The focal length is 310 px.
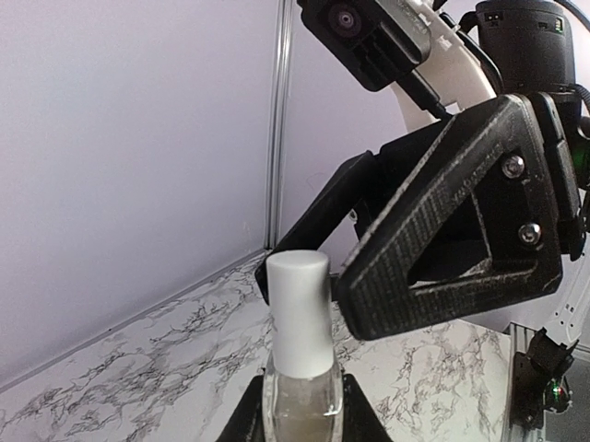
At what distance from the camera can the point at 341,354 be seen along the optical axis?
0.544 metres

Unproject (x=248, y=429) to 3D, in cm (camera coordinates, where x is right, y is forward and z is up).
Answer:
(-1.2, 6.1, -4.7)

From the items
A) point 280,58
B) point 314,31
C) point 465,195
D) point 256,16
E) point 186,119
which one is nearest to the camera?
point 465,195

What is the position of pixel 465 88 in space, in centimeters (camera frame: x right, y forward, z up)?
(7.0, 11.2, 5.9)

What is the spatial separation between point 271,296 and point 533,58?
17.0cm

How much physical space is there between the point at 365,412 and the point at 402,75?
0.116m

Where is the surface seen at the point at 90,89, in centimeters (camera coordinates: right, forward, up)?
(-35.5, 40.9, 23.2)

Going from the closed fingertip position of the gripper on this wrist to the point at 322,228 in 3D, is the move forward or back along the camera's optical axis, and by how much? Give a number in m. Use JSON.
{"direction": "forward", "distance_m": 0.023}

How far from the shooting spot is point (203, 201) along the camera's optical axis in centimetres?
70.7

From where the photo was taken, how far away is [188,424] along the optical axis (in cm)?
37.6

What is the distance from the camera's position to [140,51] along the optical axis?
18.04 inches

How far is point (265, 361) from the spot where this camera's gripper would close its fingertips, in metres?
0.471

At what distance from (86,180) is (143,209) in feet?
0.467

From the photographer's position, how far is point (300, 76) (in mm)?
762

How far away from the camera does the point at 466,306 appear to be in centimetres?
7.1

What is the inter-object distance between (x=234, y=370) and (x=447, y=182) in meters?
0.519

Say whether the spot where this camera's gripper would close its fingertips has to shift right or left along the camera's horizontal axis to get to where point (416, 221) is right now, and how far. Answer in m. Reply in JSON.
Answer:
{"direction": "right", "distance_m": 0.024}

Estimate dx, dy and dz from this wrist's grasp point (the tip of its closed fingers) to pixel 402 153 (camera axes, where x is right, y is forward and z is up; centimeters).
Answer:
(4.1, 3.0, 8.4)

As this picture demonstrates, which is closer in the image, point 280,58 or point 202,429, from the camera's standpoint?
point 202,429

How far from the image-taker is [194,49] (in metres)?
0.553

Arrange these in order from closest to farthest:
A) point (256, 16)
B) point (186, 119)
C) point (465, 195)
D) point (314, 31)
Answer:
1. point (465, 195)
2. point (314, 31)
3. point (186, 119)
4. point (256, 16)

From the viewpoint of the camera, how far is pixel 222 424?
1.270 ft

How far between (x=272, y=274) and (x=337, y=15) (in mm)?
103

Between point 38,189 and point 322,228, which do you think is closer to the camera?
point 322,228

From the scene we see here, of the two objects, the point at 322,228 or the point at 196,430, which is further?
the point at 196,430

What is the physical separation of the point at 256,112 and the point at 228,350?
576mm

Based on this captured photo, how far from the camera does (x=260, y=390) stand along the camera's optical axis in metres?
0.075
